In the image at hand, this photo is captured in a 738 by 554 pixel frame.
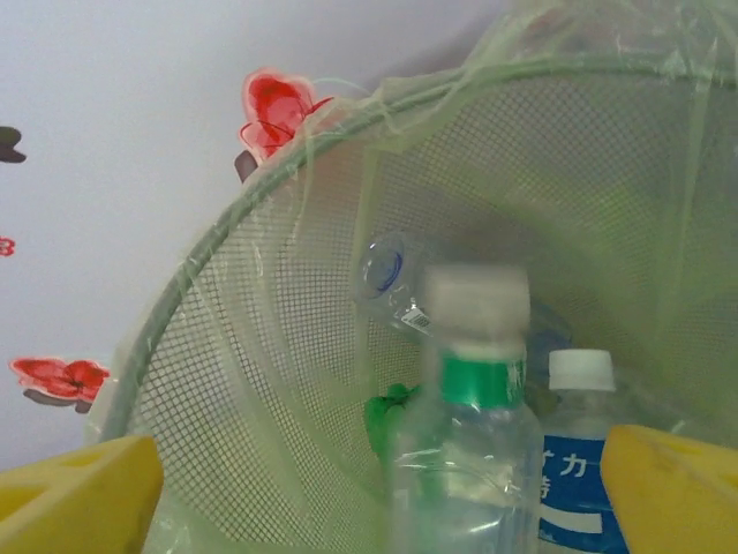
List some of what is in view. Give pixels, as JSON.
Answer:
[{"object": "blurred clear bottle", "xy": [467, 450]}]

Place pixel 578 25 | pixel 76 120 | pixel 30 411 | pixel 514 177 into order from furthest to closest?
pixel 30 411, pixel 76 120, pixel 514 177, pixel 578 25

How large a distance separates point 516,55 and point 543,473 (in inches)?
6.98

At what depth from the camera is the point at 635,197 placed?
0.640ft

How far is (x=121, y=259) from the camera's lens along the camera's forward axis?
32.9 cm

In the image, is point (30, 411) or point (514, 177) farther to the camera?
point (30, 411)

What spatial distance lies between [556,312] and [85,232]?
321 millimetres

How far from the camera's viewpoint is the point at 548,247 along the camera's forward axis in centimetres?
24.4

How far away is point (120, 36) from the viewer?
0.726 feet

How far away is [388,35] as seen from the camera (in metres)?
0.255

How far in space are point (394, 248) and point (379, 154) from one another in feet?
0.189

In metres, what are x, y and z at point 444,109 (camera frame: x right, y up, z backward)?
(0.029, 0.068, -0.180)

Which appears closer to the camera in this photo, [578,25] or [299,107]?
[578,25]

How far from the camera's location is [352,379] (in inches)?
10.87

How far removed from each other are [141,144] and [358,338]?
0.570 feet

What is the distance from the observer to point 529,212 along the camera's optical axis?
0.742ft

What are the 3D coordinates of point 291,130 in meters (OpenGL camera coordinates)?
(-0.052, 0.094, -0.286)

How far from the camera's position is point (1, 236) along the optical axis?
0.289m
